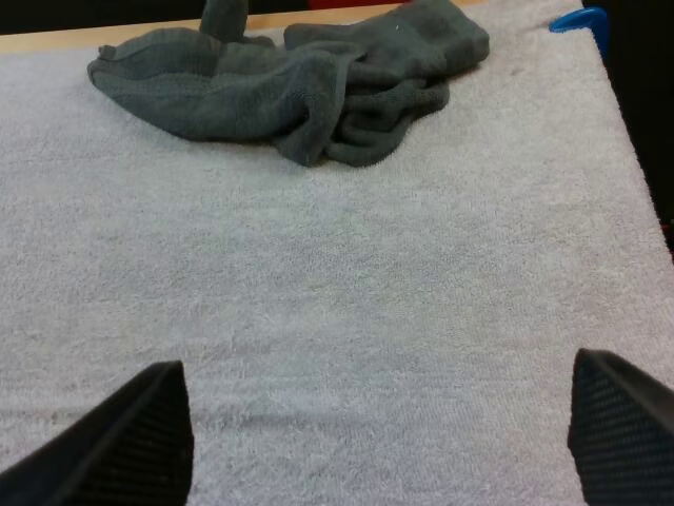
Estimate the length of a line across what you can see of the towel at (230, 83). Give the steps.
Physical span ~ 32.4 cm
Endpoints: (93, 83), (445, 83)
Span in pixels = 445 - 93 = 352 px
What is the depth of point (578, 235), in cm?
42.5
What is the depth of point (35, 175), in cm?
54.6
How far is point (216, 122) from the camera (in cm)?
52.7
